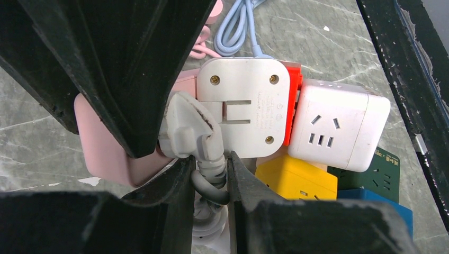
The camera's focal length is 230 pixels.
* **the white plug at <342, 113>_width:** 2.3 inches
